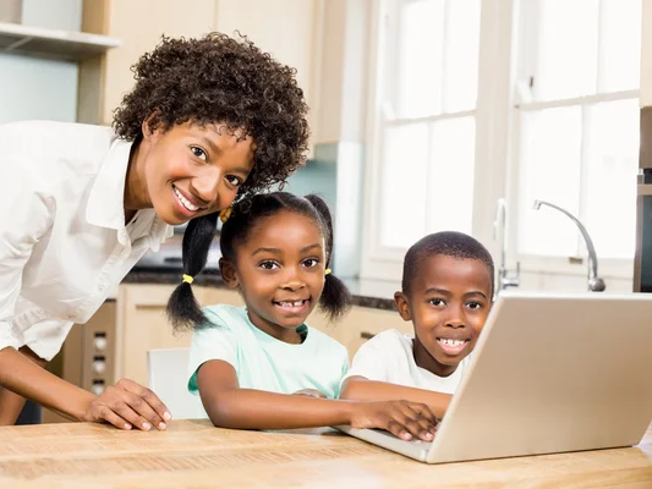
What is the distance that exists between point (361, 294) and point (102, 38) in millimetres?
1396

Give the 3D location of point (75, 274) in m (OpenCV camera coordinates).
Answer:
(-0.40, 0.05, 1.48)

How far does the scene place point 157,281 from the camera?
3.34 m

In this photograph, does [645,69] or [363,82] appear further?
[363,82]

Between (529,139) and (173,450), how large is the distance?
2433 millimetres

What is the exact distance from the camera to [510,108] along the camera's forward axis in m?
3.16

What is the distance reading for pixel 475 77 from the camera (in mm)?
3356

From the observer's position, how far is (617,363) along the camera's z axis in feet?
3.15

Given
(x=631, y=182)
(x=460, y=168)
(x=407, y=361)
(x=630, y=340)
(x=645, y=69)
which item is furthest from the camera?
(x=460, y=168)

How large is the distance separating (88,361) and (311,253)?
6.53 ft

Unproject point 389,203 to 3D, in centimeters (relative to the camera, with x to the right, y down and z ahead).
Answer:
(26, -17, 381)

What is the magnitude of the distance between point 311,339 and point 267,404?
46cm

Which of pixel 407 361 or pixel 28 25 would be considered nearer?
pixel 407 361

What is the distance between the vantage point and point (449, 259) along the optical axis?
1.47 m

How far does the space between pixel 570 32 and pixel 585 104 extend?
254 mm

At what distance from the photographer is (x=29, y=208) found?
51.8 inches

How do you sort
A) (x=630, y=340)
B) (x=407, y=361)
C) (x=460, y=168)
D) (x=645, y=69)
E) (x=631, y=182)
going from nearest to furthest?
(x=630, y=340)
(x=407, y=361)
(x=645, y=69)
(x=631, y=182)
(x=460, y=168)

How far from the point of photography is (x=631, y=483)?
36.7 inches

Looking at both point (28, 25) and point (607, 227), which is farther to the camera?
point (28, 25)

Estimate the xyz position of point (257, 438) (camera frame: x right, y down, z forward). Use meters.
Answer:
(-0.08, 0.21, 1.02)

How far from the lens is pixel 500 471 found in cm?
90

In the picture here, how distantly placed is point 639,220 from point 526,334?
140 cm

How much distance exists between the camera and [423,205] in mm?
3631
